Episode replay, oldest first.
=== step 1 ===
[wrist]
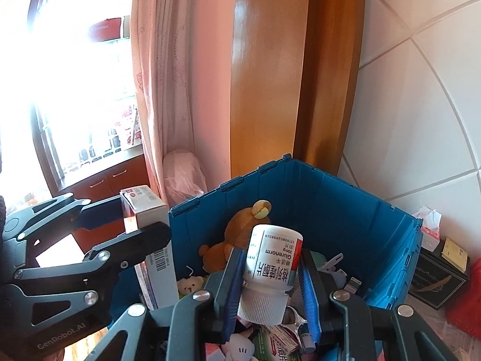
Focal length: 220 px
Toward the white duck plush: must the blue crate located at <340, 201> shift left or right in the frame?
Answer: left
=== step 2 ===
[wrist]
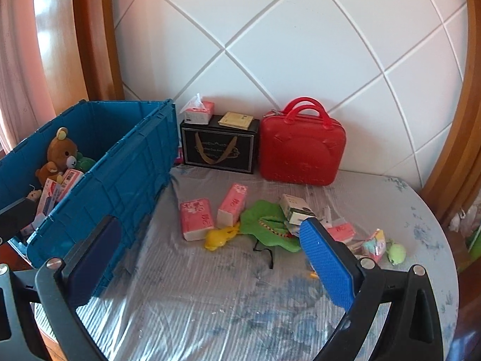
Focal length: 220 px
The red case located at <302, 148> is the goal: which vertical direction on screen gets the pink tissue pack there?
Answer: up
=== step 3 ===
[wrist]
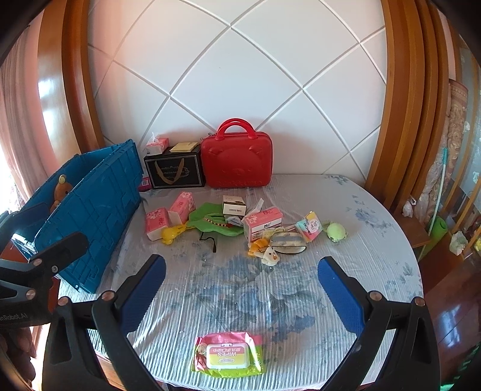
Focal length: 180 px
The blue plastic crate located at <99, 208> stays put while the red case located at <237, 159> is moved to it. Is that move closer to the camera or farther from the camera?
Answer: closer
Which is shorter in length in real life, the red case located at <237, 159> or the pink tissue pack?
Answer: pink tissue pack
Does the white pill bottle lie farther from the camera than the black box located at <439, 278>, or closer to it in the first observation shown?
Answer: closer
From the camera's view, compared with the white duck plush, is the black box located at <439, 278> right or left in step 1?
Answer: right
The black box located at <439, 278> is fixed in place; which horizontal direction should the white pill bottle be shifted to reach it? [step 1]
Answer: right
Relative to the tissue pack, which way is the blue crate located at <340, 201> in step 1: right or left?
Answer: left
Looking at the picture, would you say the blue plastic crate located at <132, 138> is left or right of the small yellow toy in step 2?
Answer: left
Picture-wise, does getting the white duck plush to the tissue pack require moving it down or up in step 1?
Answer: up
